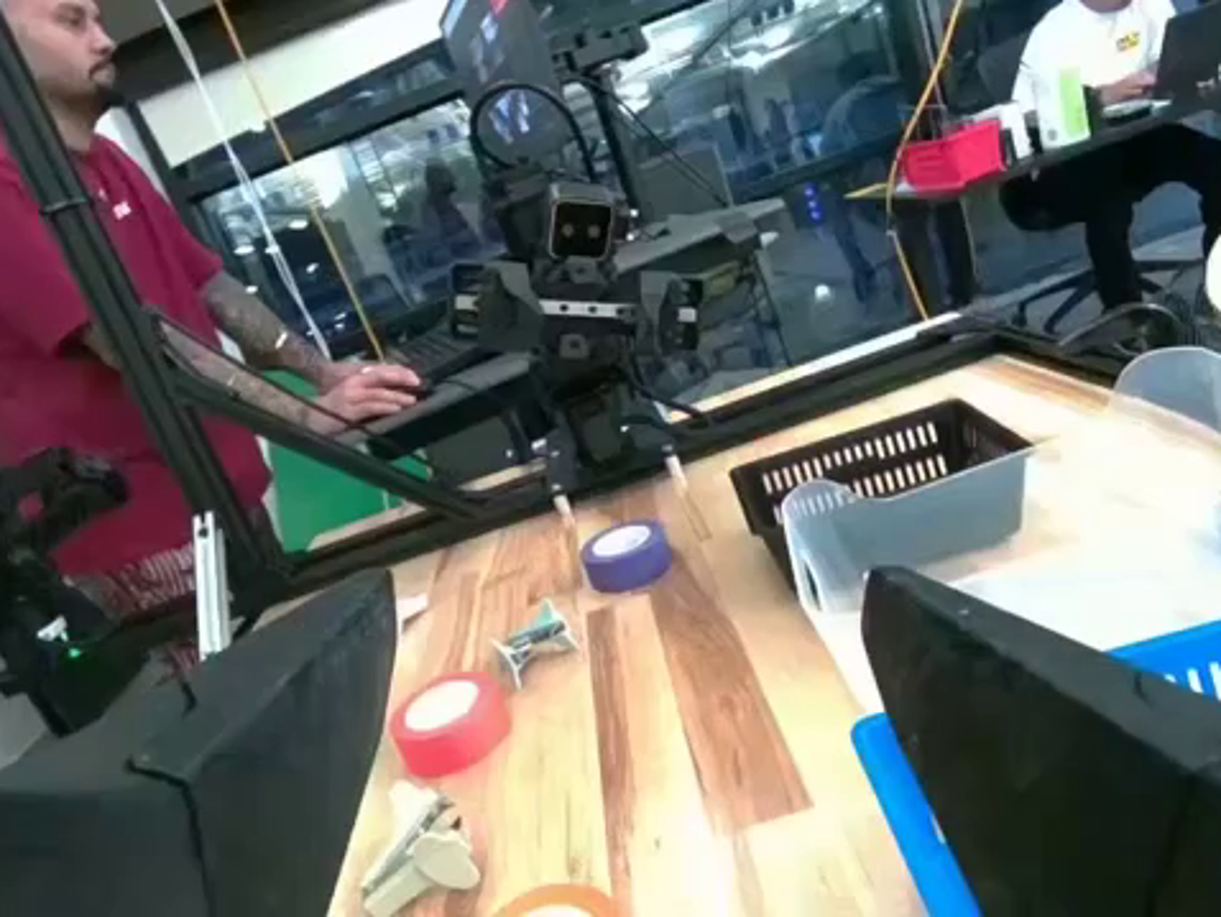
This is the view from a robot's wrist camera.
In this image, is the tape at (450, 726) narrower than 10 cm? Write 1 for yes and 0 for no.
1

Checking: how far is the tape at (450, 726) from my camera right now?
44.5 cm

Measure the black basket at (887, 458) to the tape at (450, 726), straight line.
31.9 cm

